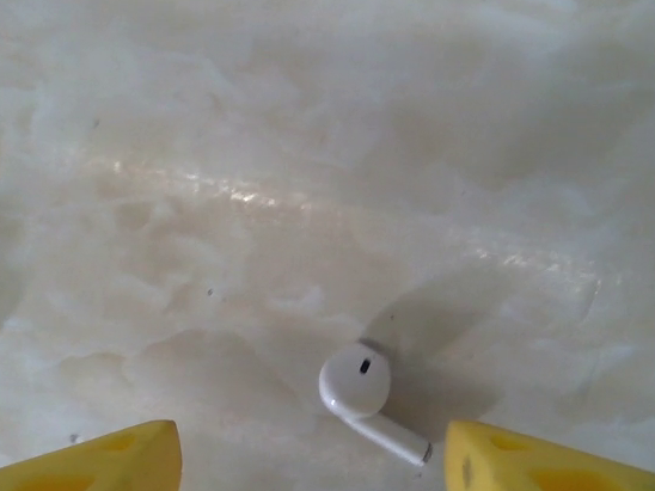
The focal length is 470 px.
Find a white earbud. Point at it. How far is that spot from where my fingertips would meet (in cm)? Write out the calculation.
Where the fingertips would meet: at (313, 444), depth ~ 9.3 cm
White earbud: at (360, 388), depth ~ 11.3 cm
Ahead = object depth - fingertip depth = 11.3 - 9.3 = 2.0 cm
Right of the fingertips ~ 1.1 cm
Down from the fingertips ~ -0.6 cm
Straight-line distance = sqrt(ahead**2 + right**2 + down**2) = sqrt(2.0**2 + 1.1**2 + (-0.6)**2) = 2.4 cm
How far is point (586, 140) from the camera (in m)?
0.097
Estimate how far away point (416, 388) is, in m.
0.111
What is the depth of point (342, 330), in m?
0.111
